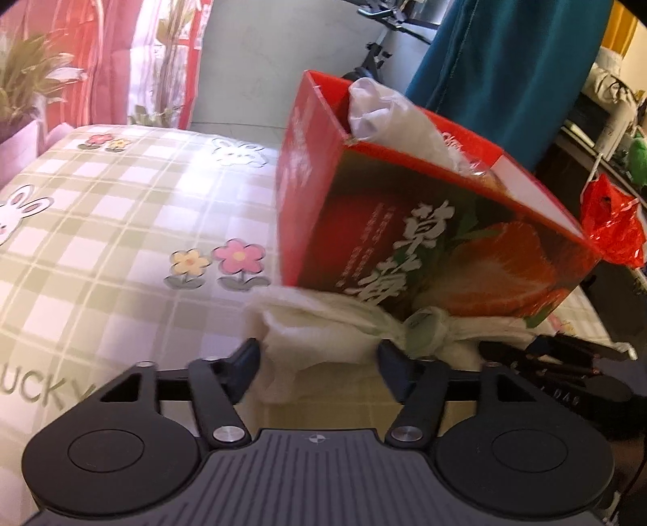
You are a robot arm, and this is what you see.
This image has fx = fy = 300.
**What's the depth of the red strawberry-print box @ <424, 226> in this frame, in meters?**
0.162

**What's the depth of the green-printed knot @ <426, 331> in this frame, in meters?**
0.189

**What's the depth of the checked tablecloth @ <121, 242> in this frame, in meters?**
0.203

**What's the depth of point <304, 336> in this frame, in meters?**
0.135

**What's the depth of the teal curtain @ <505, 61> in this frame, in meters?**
0.323

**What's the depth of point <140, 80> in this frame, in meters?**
0.451

